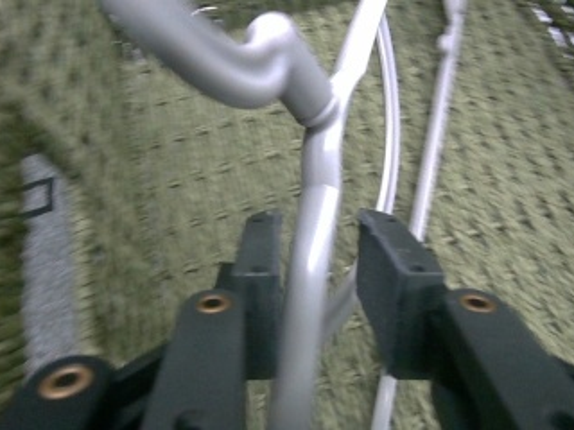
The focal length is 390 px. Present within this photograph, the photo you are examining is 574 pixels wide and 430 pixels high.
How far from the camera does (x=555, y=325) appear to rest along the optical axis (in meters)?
0.172

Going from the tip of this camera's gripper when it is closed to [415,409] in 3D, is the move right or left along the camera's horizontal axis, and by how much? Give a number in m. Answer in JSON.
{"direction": "right", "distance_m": 0.044}

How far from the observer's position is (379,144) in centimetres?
20.7

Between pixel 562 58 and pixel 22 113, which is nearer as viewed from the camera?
pixel 22 113

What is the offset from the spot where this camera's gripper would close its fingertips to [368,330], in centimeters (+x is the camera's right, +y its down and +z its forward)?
(2.7, 4.7, 6.6)

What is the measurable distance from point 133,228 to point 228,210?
0.152 ft

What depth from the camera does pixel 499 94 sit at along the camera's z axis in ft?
0.704

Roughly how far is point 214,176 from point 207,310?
0.145m

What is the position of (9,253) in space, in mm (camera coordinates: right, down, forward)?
(-60, 8, 83)

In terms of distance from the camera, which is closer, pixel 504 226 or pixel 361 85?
pixel 504 226

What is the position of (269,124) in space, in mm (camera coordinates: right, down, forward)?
(-9, -50, 215)

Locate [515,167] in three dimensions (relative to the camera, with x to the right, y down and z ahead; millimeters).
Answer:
(118, -25, 199)

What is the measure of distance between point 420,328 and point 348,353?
105mm

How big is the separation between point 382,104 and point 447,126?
37 millimetres

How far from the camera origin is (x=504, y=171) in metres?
0.199

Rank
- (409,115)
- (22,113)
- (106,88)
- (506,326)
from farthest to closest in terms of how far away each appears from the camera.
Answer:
(409,115), (106,88), (22,113), (506,326)

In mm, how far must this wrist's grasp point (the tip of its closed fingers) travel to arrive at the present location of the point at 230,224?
93

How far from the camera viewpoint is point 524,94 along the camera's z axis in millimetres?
214

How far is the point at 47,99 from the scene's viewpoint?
0.118m

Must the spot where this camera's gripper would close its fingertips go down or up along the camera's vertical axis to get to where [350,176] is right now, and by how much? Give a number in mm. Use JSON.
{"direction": "up", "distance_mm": 27}

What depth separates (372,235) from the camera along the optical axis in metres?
0.094

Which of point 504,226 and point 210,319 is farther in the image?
point 504,226

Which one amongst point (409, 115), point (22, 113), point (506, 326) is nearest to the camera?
point (506, 326)

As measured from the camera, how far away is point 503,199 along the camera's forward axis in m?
0.193

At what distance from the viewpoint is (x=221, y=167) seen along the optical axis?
208mm

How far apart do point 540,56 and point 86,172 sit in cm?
24.6

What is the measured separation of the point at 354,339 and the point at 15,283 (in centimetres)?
13.7
